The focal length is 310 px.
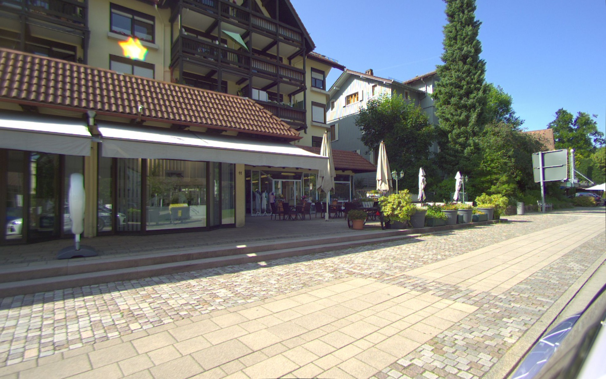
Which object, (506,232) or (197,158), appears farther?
(506,232)

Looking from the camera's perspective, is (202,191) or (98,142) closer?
(98,142)

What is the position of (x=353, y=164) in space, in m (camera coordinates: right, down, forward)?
(3.91, -1.53, 22.66)

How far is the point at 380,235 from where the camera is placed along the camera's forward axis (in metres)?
9.92

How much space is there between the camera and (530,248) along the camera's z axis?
323 inches

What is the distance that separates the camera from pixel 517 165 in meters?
28.0

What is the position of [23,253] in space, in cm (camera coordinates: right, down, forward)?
(-543, 128, 618)

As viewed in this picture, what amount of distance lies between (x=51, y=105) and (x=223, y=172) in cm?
526

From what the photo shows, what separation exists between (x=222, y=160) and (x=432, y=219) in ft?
28.0

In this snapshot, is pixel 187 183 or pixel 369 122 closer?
pixel 187 183

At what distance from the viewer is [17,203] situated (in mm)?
10050

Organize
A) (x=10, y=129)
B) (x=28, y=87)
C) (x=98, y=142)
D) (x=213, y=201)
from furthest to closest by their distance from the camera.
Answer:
(x=213, y=201)
(x=28, y=87)
(x=98, y=142)
(x=10, y=129)

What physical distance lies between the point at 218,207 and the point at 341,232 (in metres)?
4.25

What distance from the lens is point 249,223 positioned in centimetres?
1331

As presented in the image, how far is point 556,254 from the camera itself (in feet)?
24.5

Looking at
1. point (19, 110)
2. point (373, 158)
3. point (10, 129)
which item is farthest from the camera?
point (373, 158)

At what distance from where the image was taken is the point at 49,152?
18.1 ft

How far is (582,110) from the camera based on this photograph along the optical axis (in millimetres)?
79635

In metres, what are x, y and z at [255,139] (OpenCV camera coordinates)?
(-1.42, -1.46, 10.27)

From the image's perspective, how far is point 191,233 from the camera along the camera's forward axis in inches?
363

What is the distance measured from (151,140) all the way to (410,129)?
20912 millimetres

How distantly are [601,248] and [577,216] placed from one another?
12568mm

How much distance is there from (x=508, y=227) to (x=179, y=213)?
1290cm
